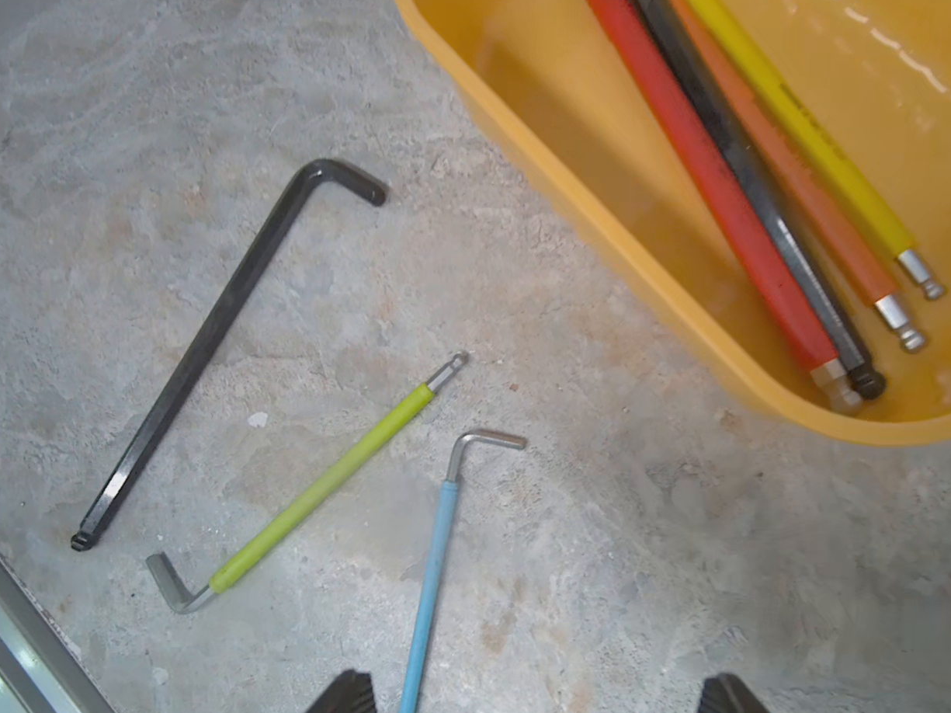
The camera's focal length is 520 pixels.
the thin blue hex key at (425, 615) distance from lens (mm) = 212
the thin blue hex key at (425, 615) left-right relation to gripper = left
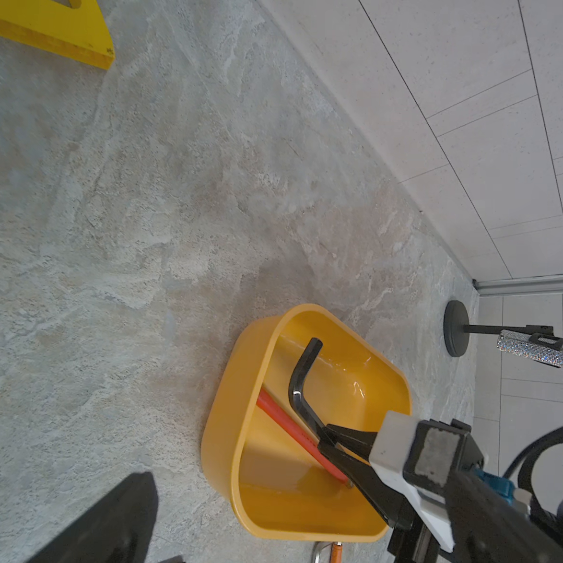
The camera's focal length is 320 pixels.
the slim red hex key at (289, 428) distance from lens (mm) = 308
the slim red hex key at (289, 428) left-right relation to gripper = left
